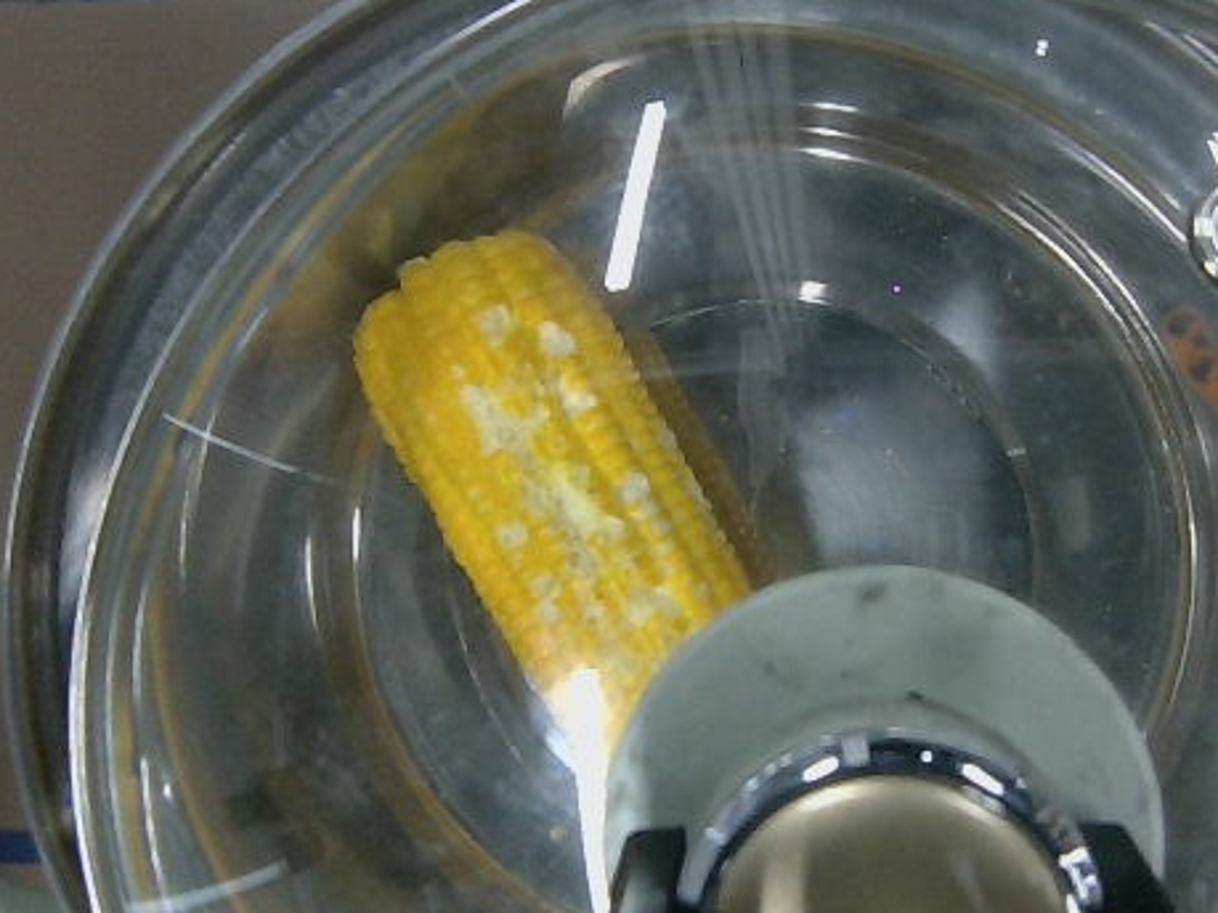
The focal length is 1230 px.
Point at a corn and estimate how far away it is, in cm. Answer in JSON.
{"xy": [508, 396], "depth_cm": 23.5}
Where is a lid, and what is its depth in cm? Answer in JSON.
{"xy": [1028, 269], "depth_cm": 26.1}
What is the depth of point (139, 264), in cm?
19.4
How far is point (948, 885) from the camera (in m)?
0.13
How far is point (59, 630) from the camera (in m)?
0.19
